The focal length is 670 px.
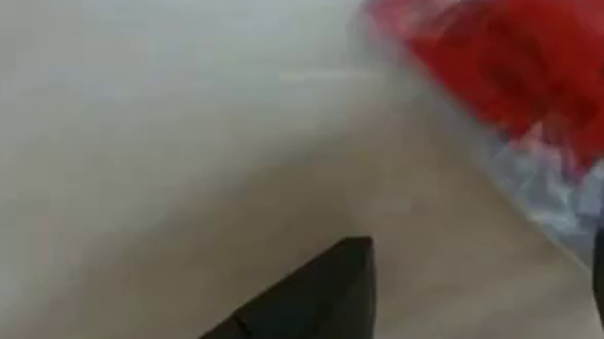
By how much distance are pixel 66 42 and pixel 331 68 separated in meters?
0.04

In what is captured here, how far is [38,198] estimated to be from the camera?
98mm

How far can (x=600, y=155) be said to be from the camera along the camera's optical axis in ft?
0.32

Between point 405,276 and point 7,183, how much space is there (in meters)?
0.06

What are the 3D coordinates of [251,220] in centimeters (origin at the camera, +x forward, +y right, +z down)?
(10.1, -0.7, 0.7)

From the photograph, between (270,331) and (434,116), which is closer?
(270,331)

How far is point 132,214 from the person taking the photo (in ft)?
0.33

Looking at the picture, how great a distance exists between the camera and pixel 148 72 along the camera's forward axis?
0.10 meters

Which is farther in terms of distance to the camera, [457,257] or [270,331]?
[457,257]

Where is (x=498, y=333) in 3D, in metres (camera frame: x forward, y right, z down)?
(0.107, 0.032, 0.027)

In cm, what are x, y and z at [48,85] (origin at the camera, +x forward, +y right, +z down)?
(9.6, -3.4, -1.1)

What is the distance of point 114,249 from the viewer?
0.10 meters

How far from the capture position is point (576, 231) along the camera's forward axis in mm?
101

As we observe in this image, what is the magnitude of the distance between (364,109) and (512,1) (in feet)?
0.09

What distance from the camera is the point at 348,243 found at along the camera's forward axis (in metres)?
0.10

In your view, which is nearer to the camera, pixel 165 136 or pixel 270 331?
pixel 270 331

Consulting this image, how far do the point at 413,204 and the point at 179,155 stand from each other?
0.04 metres

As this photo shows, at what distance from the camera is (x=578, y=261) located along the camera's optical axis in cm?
10.5

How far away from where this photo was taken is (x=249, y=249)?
4.01 inches

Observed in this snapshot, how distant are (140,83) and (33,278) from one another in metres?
0.03
